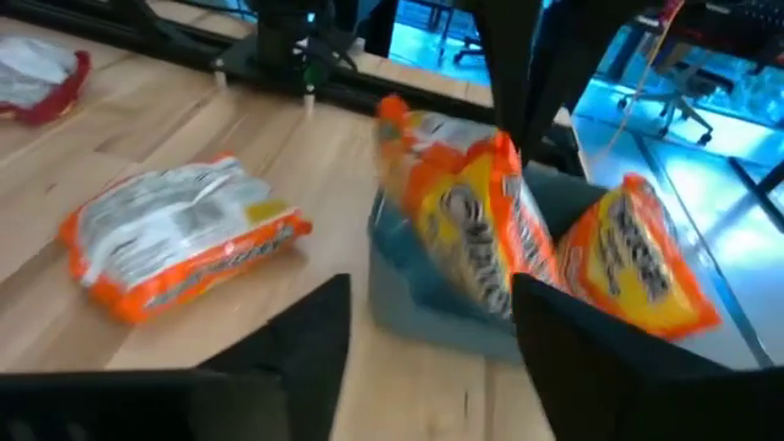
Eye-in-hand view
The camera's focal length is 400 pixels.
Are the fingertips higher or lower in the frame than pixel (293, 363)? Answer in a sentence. In the frame, the fingertips appear higher than pixel (293, 363).
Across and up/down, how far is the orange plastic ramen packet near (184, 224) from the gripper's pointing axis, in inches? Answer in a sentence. It's 5.8 inches left and 1.4 inches down in the gripper's frame.
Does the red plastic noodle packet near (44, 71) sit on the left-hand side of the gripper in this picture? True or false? true
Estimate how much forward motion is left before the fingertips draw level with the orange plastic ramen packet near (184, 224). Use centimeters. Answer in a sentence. To be level with the orange plastic ramen packet near (184, 224), the gripper must still advance 13.7 centimeters.
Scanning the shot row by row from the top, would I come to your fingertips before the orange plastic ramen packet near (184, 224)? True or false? False.
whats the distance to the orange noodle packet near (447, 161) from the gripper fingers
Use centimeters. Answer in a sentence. The orange noodle packet near (447, 161) lies roughly 8.0 centimeters from the fingertips.
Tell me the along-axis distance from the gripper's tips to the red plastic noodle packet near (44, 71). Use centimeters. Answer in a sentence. Along where the gripper points, the separation between its tips and the red plastic noodle packet near (44, 71) is 28.8 centimeters.
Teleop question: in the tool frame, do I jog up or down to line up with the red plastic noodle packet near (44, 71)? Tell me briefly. Go up.
